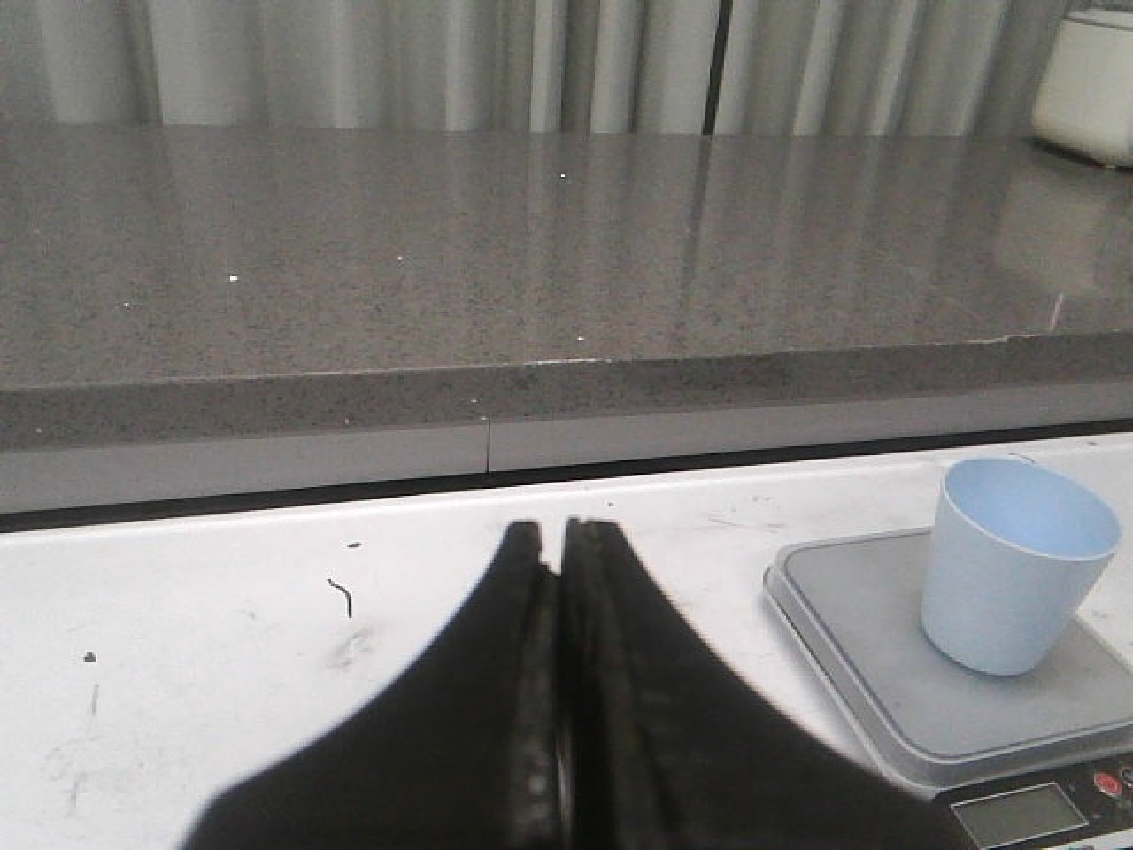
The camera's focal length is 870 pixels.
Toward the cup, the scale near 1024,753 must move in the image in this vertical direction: up.
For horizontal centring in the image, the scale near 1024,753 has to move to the left.
